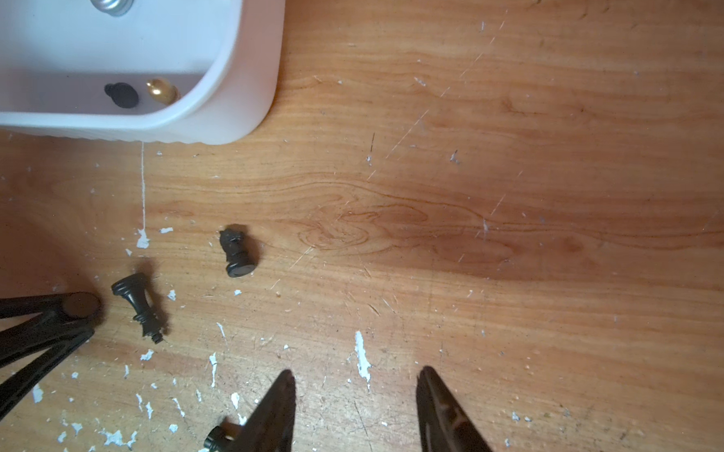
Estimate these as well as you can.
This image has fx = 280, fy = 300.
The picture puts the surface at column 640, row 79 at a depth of 15.7 centimeters.
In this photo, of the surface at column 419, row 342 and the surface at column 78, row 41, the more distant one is the surface at column 78, row 41.
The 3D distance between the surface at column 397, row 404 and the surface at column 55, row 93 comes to 33.3 centimeters.
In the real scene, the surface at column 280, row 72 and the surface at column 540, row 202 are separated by 18.3 centimeters, point to point.
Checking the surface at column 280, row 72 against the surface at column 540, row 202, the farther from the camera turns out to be the surface at column 280, row 72.
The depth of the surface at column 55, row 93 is 21.4 centimeters.
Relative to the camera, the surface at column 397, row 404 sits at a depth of 16.8 centimeters.
